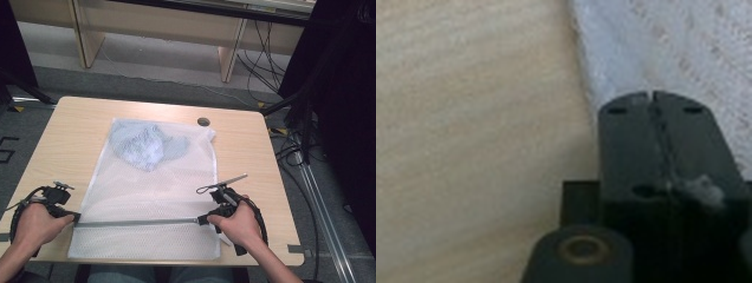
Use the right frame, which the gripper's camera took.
Between the point at (718, 88) and the point at (654, 211), the one that lies farther from the camera is the point at (718, 88).
The z-distance from the camera to the point at (537, 161) is 12.2 centimeters.
Looking through the camera, the point at (496, 10) is about 12.0 centimeters away.
Between the point at (511, 194) and the point at (727, 226), the object deeper in the scene is the point at (511, 194).
Taking depth into account, the point at (654, 211) and the point at (727, 226) are 0.9 centimeters apart.
The point at (546, 138) appears at a camera distance of 12.2 centimeters.
The actual distance between the point at (496, 10) and the point at (546, 138) is close to 2.6 centimeters.
